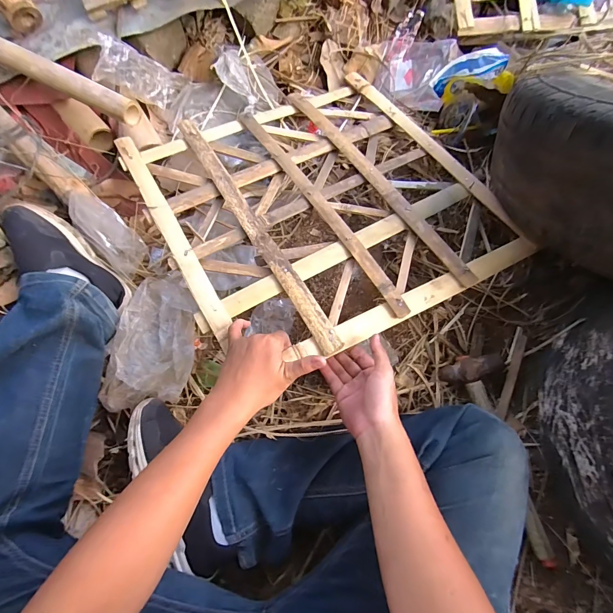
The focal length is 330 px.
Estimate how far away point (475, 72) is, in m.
0.605
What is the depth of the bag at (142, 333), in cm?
54.5
